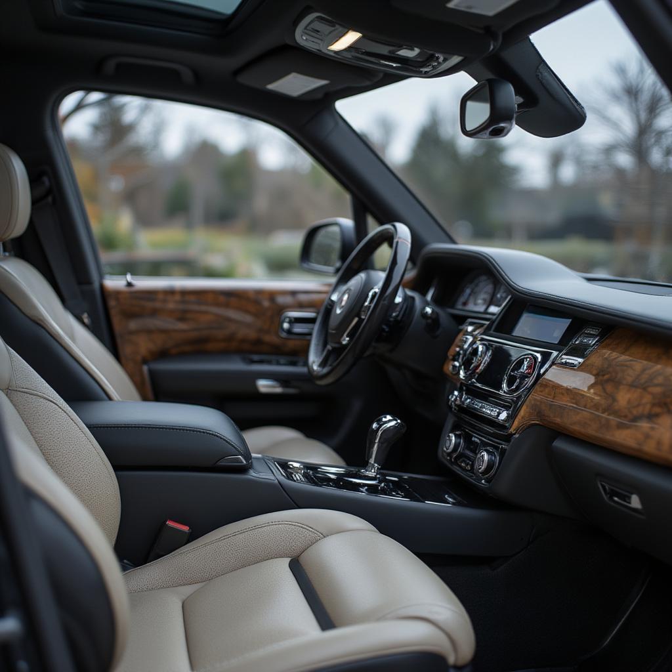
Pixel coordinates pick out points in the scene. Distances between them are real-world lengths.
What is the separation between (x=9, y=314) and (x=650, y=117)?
2.20 meters

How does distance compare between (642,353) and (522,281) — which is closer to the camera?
(642,353)

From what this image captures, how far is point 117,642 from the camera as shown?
2.92ft

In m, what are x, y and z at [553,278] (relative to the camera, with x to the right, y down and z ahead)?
(0.60, -0.16, 1.90)

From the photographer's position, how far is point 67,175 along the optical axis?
8.54 feet

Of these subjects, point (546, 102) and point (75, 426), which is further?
point (546, 102)

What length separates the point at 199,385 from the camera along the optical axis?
2742mm

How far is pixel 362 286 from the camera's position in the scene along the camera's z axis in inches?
81.1

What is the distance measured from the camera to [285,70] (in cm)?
237

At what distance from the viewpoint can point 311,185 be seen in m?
6.77

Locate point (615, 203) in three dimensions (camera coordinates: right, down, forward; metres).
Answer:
(1.61, -0.77, 3.97)

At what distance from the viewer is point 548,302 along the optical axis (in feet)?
5.52

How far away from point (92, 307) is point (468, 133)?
1615 mm

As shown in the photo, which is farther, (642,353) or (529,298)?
(529,298)

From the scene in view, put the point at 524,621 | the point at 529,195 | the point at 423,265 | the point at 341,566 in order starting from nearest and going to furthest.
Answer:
the point at 341,566 → the point at 524,621 → the point at 423,265 → the point at 529,195

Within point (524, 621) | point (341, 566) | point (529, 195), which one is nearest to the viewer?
point (341, 566)

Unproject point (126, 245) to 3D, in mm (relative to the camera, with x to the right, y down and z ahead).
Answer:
(-1491, -642, 4902)

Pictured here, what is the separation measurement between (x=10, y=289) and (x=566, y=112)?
5.07 feet

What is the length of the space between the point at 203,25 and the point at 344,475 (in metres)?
1.55

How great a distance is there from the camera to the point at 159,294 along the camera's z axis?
2795 mm

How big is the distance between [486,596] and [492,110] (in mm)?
1193

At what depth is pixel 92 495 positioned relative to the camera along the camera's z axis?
4.52 ft

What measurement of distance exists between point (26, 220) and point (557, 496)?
1.61 meters
